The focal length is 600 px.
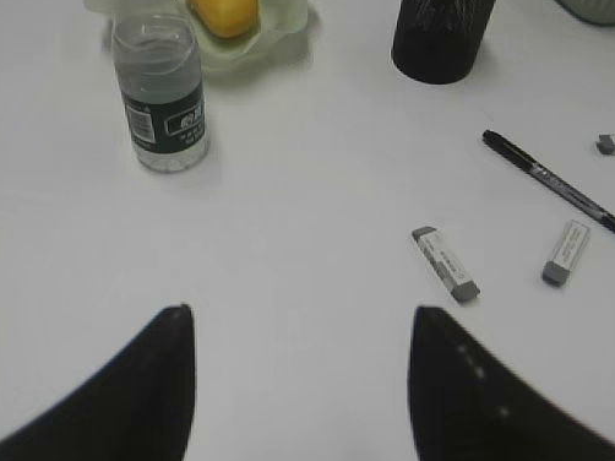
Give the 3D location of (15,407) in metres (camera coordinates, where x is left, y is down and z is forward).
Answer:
(0.170, 0.102, 0.355)

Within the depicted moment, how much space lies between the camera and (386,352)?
15.41 inches

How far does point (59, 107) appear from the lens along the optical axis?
50.0 centimetres

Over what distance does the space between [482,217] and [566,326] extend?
9.6 cm

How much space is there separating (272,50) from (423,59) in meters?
0.140

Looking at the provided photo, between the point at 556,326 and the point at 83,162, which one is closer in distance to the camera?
the point at 556,326

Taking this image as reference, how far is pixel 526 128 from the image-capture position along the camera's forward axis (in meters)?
0.522

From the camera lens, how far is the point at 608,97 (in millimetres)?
552

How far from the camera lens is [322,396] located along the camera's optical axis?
1.221 ft

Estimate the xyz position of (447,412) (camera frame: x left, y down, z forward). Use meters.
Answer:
(-0.022, 0.028, 0.098)

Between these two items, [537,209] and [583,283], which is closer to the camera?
[583,283]

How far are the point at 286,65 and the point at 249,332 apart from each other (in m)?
0.271

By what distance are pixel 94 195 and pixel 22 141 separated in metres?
0.086

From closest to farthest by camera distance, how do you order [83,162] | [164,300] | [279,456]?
1. [279,456]
2. [164,300]
3. [83,162]

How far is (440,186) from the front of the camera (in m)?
0.477

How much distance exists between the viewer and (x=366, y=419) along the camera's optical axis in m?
0.366

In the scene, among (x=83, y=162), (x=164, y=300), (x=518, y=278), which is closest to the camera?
(x=164, y=300)

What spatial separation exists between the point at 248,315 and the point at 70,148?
0.677 ft

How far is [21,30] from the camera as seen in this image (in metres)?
0.557

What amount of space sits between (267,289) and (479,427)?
0.332 m

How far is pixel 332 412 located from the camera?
36.7cm

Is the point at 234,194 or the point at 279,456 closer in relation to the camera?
the point at 279,456

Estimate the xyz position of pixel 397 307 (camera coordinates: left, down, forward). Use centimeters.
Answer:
(-6.0, 5.1, 41.1)
